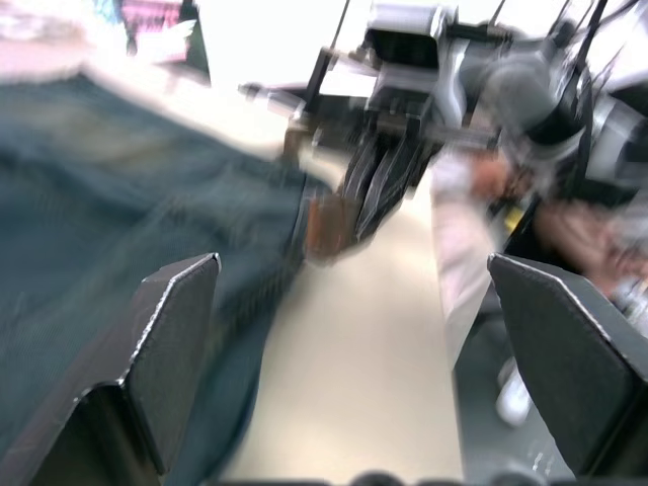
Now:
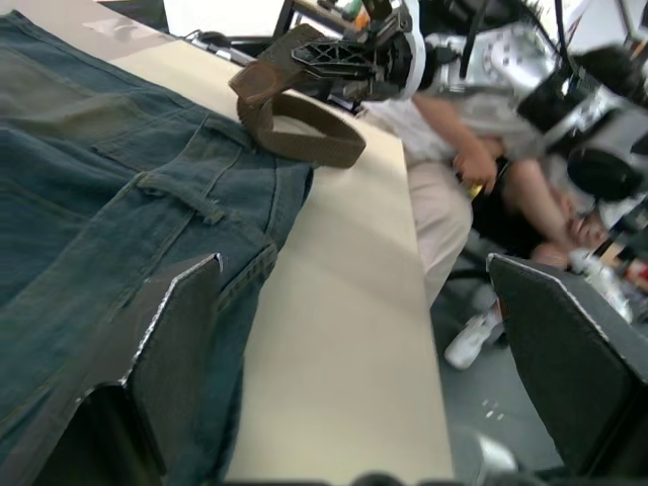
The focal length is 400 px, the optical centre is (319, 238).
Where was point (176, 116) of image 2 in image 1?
[211, 157]
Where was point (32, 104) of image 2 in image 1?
[87, 148]
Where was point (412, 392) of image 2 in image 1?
[428, 415]
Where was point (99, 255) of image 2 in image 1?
[132, 273]
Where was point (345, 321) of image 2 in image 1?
[362, 344]
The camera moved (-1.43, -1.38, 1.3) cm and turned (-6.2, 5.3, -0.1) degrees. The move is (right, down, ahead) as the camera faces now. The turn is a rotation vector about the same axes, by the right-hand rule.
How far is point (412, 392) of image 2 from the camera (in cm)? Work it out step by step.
Match in image 1: (428, 415)
Lens distortion: small
Corrected for the turn = (428, 415) rotated by (6.2, -5.3, 0.1) degrees = (385, 363)
Shift in y = 363 - 392 = -29 px
Pixels from centre = 363 - 238 = 125 px
Depth = (focal length × move down - pixels from centre × move ahead) / shift = (400 × (-1.38) - 125 × 1.3) / (-29) = (-552 - 162.5) / (-29) = -714.5 / (-29) = 24.6 cm
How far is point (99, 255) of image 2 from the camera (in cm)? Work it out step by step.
Match in image 1: (132, 273)
Lens distortion: small
Corrected for the turn = (132, 273) rotated by (6.2, -5.3, 0.1) degrees = (85, 230)
Shift in y = 230 - 255 = -25 px
Pixels from centre = 230 - 238 = -8 px
Depth = (focal length × move down - pixels from centre × move ahead) / shift = (400 × (-1.38) - (-8) × 1.3) / (-25) = (-552 - (-10.4)) / (-25) = -541.6 / (-25) = 21.7 cm
